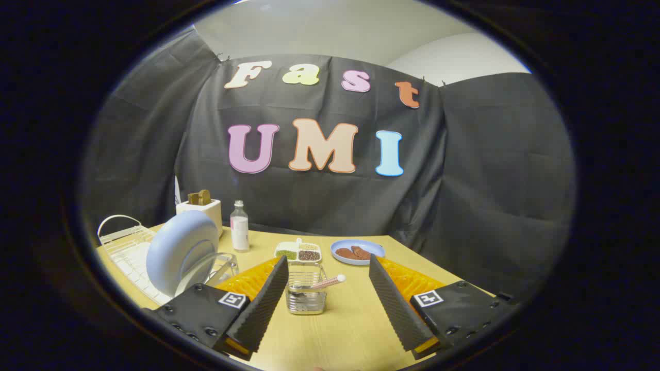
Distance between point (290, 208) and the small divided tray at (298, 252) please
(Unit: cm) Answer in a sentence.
The direct distance between point (290, 208) and the small divided tray at (298, 252) works out to 39.2 cm.
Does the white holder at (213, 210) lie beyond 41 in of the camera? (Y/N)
N
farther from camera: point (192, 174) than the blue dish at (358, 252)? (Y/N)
Y
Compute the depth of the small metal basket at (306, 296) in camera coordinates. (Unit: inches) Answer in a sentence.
The estimated depth of the small metal basket at (306, 296) from the camera is 9.1 in.
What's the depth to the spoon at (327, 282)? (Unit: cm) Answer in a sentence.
The spoon at (327, 282) lies at roughly 21.6 cm from the camera.
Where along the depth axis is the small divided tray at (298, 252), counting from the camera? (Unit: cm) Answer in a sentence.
In camera coordinates, the small divided tray at (298, 252) has a depth of 53.3 cm.
